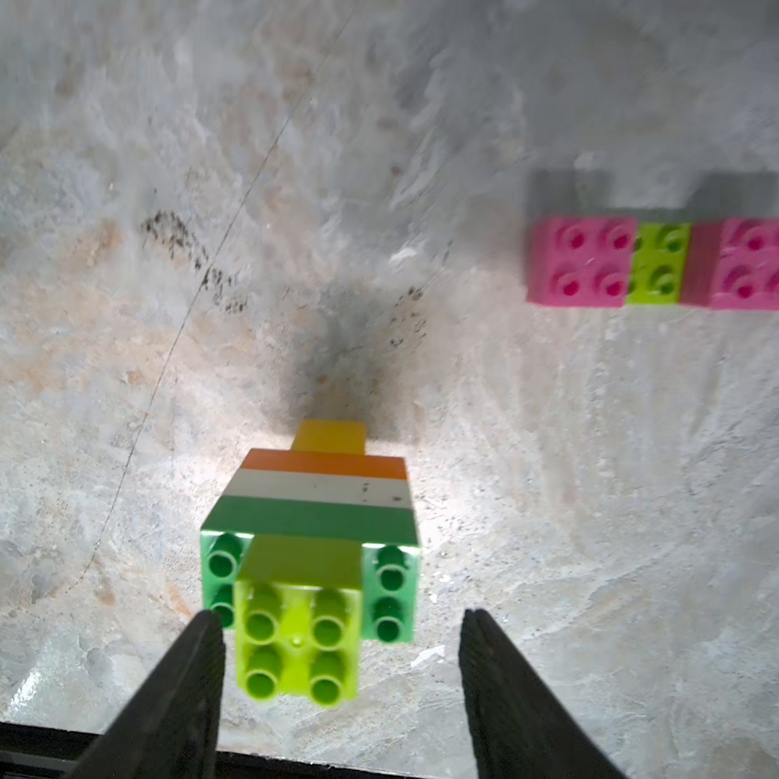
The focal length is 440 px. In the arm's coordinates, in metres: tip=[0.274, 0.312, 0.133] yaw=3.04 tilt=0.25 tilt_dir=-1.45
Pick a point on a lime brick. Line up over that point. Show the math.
Lime brick: at (299, 642)
Spot straight below the gripper: (341, 594)
Offset right in the image ≈ -0.010 m
Offset up in the image ≈ -0.013 m
Image right, in the arm's axes = (cos(yaw), sin(yaw)) = (cos(3.04), sin(3.04)) = (-0.995, 0.101)
Image up, in the arm's axes = (-sin(yaw), cos(yaw)) = (-0.101, -0.995)
Move = offset right * image right + offset up * image up = -0.010 * (-0.995, 0.101) + (-0.013) * (-0.101, -0.995) = (0.011, 0.012) m
Goal = tip + move = (0.274, 0.312) + (0.011, 0.012) = (0.285, 0.324) m
Distance to move = sqrt(0.011^2 + 0.012^2) = 0.016 m
Lined up to begin with (within 0.02 m)? 0.016 < 0.02, so yes
